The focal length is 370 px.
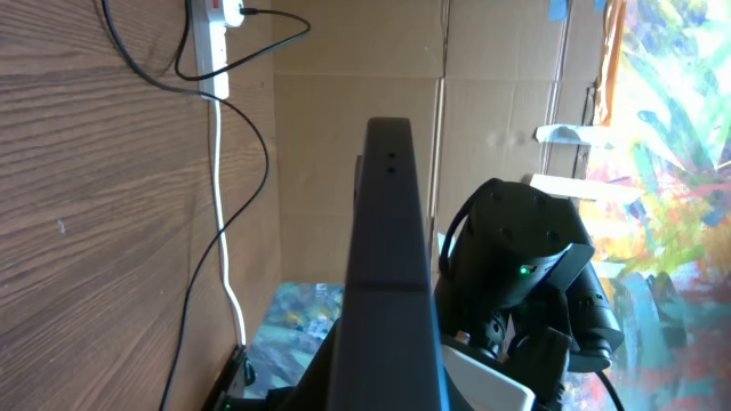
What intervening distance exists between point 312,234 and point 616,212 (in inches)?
35.10

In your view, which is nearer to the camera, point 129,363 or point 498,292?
point 498,292

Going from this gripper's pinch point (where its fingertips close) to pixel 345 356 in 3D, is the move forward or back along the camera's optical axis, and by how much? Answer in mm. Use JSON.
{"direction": "back", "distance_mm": 38}

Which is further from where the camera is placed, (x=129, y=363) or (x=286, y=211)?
(x=286, y=211)

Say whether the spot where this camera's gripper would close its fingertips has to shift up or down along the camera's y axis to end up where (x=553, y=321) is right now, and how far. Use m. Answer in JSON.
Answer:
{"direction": "down", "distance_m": 0.043}

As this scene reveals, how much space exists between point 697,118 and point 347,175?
38.05 inches

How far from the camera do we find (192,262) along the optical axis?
516 mm

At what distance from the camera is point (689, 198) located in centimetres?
106.9

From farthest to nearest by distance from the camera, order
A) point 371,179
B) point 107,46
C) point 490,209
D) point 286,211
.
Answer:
point 286,211 > point 107,46 > point 490,209 > point 371,179

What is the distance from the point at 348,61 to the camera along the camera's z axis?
949 millimetres

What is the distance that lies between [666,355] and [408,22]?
1348 millimetres

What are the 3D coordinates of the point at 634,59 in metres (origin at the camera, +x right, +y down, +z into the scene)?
(0.696, -0.380, 0.953)

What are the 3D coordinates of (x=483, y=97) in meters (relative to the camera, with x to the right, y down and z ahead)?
(0.308, -0.286, 0.975)

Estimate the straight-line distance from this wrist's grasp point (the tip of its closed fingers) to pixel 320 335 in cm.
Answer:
115.9

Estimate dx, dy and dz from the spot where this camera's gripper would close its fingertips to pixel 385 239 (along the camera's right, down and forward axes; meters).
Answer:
(0.005, -0.027, -0.017)

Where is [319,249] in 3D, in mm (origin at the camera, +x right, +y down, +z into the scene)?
(-139, 127, 1090)

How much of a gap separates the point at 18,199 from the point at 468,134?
929 millimetres

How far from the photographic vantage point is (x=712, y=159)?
1.036 m

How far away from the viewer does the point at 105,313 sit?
342mm

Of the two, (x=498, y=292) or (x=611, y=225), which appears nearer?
(x=498, y=292)

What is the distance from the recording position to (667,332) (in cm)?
120.1

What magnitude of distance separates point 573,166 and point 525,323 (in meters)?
0.921

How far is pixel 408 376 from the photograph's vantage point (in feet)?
0.181

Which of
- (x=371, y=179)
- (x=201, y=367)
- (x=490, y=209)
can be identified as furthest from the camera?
(x=201, y=367)

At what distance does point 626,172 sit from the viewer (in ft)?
3.424

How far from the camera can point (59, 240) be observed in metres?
0.289

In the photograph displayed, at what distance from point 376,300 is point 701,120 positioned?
133.3cm
